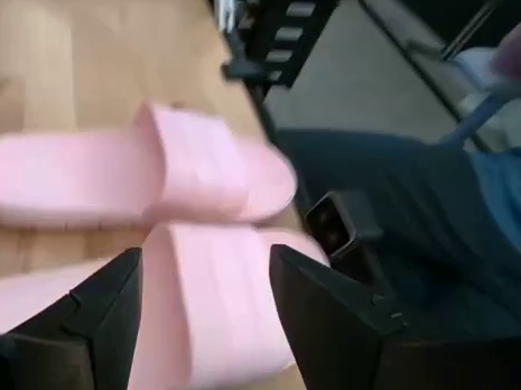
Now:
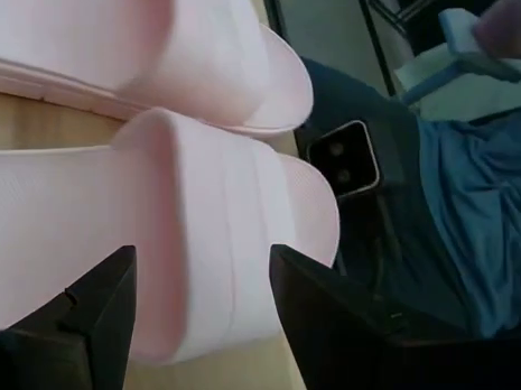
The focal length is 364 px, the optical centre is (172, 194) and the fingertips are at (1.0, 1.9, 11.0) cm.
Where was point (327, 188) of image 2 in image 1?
[316, 250]
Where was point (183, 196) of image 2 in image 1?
[182, 277]
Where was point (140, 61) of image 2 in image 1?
[151, 190]
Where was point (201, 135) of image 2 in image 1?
[193, 235]
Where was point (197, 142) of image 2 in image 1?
[190, 242]
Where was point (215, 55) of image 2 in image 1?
[200, 175]
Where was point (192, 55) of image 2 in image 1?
[183, 179]
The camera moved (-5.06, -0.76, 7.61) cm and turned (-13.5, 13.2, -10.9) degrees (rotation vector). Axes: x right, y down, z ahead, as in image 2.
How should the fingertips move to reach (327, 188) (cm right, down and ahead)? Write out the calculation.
Match in image 1: (316, 250)
Lens distortion: small
Without the rotation = (316, 250) rotated by (13.5, -13.2, 10.9) degrees = (220, 180)
Disparity in x = 220 - 327 = -107 px
Pixels from centre = 220 - 172 = 48 px
Depth = (focal length * move right - pixels from centre * move ahead) / disparity = (364 * (-5.06) - 48 * 7.61) / (-107) = (-1841.84 - 365.28) / (-107) = -2207.12 / (-107) = 20.6 cm
Right of the camera = (x - centre x) * depth / focal length = (327 - 172) * 20.6 / 364 = 8.8 cm
Down from the camera = (y - centre y) * depth / focal length = (188 - 194) * 20.6 / 364 = -0.3 cm
Offset = (right, down, depth) - fingertips = (8.8, -0.3, 20.6) - (1.0, 1.9, 11.0) = (7.8, -2.2, 9.6) cm
If I closed now, would that point be between the fingertips? no
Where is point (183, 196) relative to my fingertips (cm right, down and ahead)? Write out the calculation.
Match in image 1: (182, 277)
Lens distortion: small
Without the rotation = (182, 277) rotated by (13.5, -13.2, 10.9) degrees = (90, 183)
Disparity in x = 90 - 183 = -93 px
Pixels from centre = 90 - 172 = -82 px
Depth = (focal length * move right - pixels from centre * move ahead) / disparity = (364 * (-5.06) - (-82) * 7.61) / (-93) = (-1841.84 - (-624.02)) / (-93) = -1217.82 / (-93) = 13.1 cm
Right of the camera = (x - centre x) * depth / focal length = (183 - 172) * 13.1 / 364 = 0.4 cm
Down from the camera = (y - centre y) * depth / focal length = (196 - 194) * 13.1 / 364 = 0.1 cm
Offset = (right, down, depth) - fingertips = (0.4, 0.1, 13.1) - (1.0, 1.9, 11.0) = (-0.6, -1.8, 2.1) cm
If I closed now, would that point be between the fingertips? no
